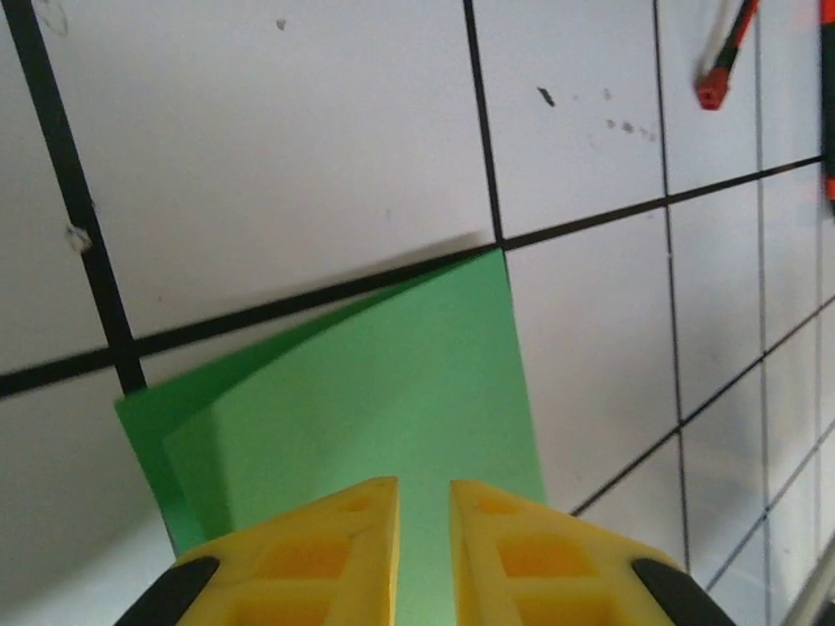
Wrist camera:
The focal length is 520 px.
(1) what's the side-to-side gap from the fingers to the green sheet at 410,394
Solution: left 0.1 inches
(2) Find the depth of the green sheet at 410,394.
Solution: around 5.2 inches
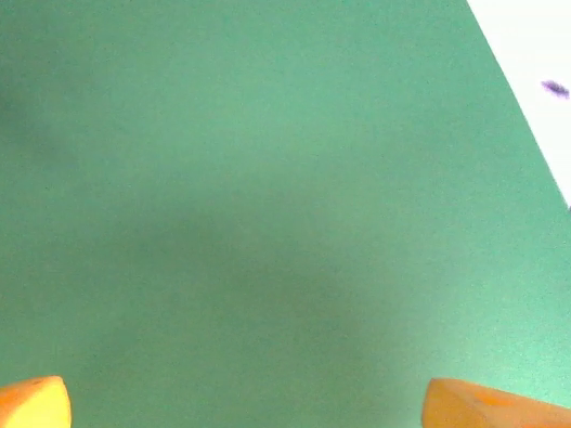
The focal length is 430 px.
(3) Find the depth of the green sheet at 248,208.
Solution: around 4.5 inches
